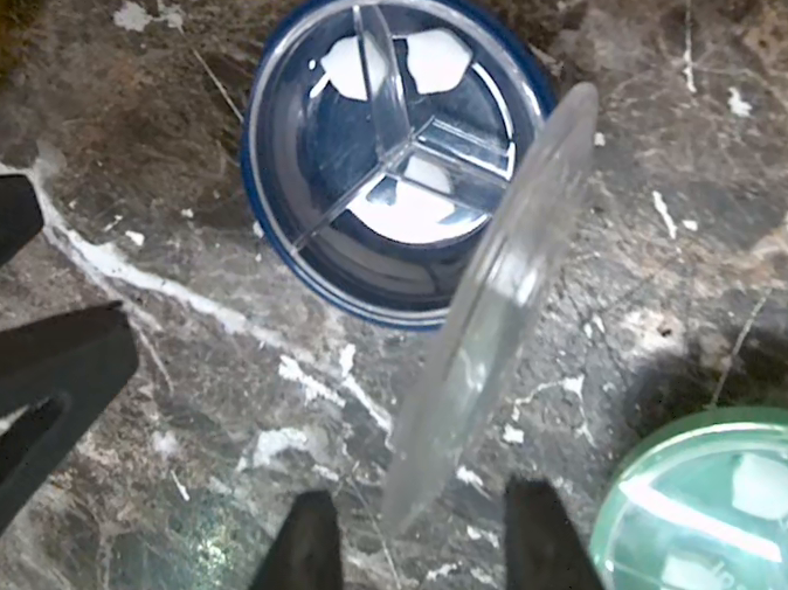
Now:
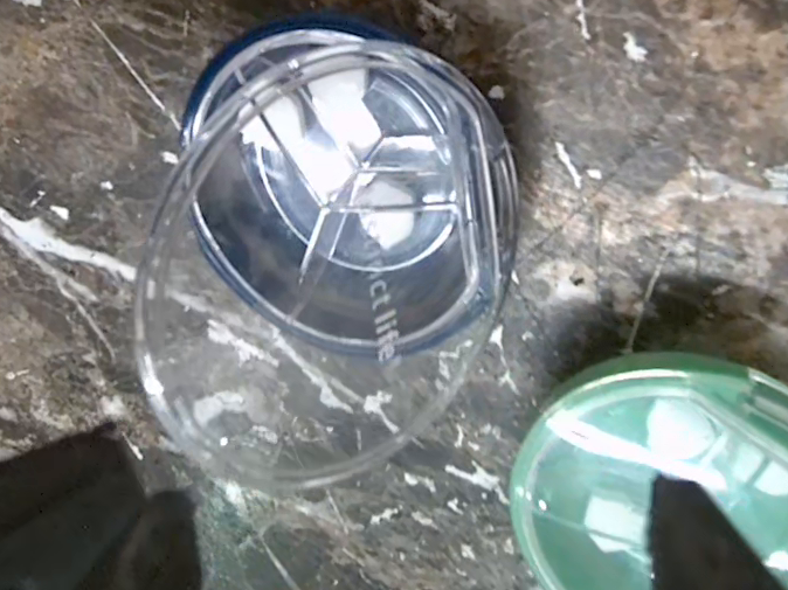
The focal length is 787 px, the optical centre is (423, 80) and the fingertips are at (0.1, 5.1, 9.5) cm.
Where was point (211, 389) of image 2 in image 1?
[275, 424]
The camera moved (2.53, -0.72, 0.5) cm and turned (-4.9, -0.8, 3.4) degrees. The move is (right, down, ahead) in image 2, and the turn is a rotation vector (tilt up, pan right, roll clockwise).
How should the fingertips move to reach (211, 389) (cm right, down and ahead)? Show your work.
Same point in image 1: (275, 424)
Lens distortion: small
Corrected for the turn = (275, 424) rotated by (4.9, 0.8, -3.4) degrees = (309, 353)
Parallax in x = 309 - 211 = 98 px
Pixels from centre = 309 - 423 = -114 px
Depth = (focal length * move right - pixels from centre * move ahead) / parallax = (787 * 2.53 - (-114) * 0.5) / 98 = (1991.11 - (-57)) / 98 = 2048.11 / 98 = 20.9 cm
Right of the camera ~ -5.7 cm
Down from the camera ~ 7.7 cm
Offset = (right, down, depth) - fingertips = (-5.7, 7.7, 20.9) - (0.1, 5.1, 9.5) = (-5.8, 2.6, 11.4) cm
Between the fingers? no
